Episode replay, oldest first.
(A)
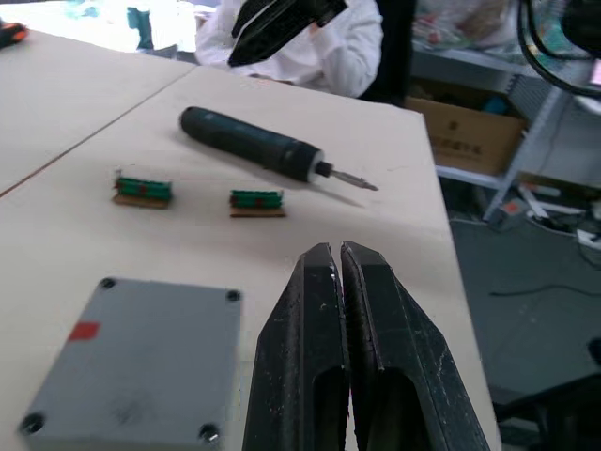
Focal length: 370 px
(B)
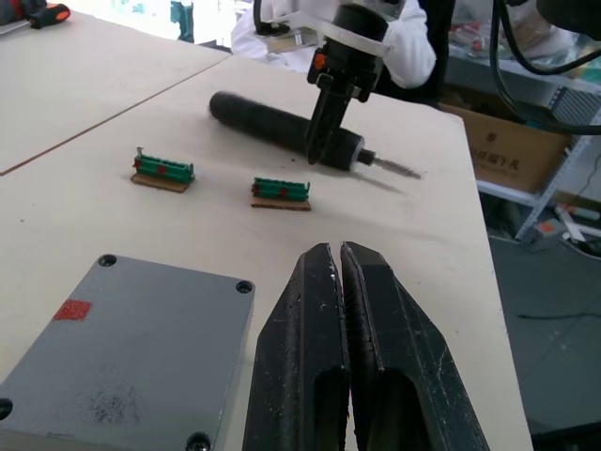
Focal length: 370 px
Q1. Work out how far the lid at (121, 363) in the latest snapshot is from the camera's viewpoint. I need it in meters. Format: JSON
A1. {"answer_m": 0.131}

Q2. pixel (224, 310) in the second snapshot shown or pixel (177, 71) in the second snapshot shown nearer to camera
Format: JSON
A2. {"answer": "pixel (224, 310) in the second snapshot shown"}

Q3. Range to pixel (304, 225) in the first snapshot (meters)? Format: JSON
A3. {"answer_m": 0.339}

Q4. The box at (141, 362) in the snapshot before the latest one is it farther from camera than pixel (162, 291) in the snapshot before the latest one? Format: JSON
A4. {"answer": false}

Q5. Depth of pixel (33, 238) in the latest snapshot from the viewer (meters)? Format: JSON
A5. {"answer_m": 0.233}

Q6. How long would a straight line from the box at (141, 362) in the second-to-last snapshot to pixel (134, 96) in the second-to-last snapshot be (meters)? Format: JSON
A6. {"answer_m": 0.431}

